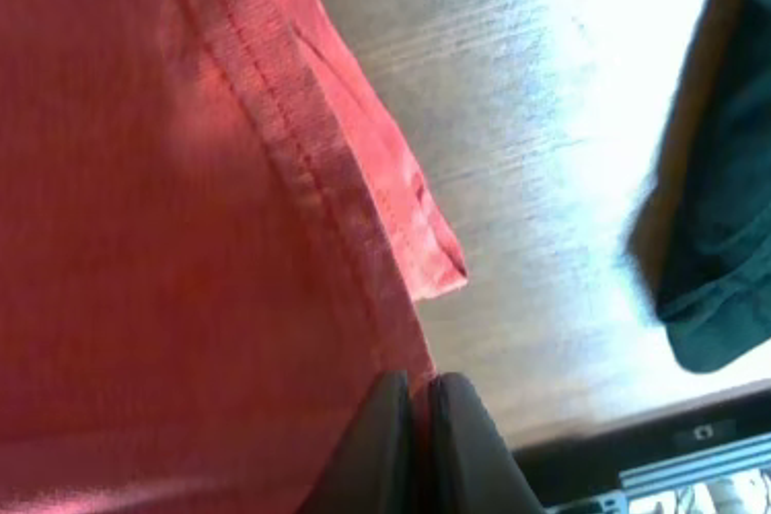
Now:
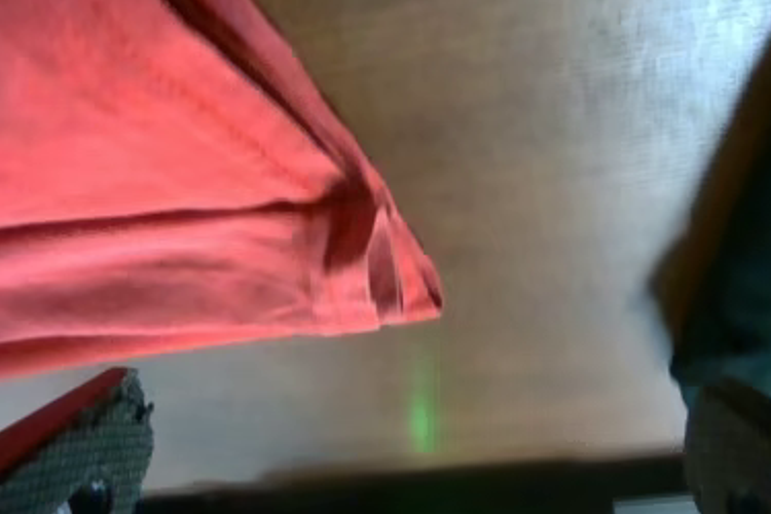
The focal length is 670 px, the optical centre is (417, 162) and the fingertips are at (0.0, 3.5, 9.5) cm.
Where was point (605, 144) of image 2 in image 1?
[586, 118]
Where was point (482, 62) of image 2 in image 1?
[495, 57]
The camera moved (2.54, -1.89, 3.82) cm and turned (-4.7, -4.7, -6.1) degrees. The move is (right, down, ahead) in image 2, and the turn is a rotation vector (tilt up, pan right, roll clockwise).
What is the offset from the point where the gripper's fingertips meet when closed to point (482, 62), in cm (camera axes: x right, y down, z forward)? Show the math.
Match in image 1: (495, 57)
Lens distortion: small
Without the rotation = (495, 57) rotated by (4.7, 4.7, 6.1) degrees = (567, 10)
Shift in x = 567 - 482 = 85 px
Pixels from centre = 567 - 417 = 150 px
Depth = (focal length · move right - pixels from centre · move ahead) / shift = (670 · 2.54 - 150 · 3.82) / 85 = (1701.8 - 573) / 85 = 1128.8 / 85 = 13.3 cm
Right of the camera = (x - centre x) · depth / focal length = (482 - 417) · 13.3 / 670 = 1.3 cm
Down from the camera = (y - centre y) · depth / focal length = (62 - 162) · 13.3 / 670 = -2.0 cm
Offset = (right, down, depth) - fingertips = (1.3, -2.0, 13.3) - (0.0, 3.5, 9.5) = (1.3, -5.5, 3.8) cm
Would the fingertips close on that exact spot? no
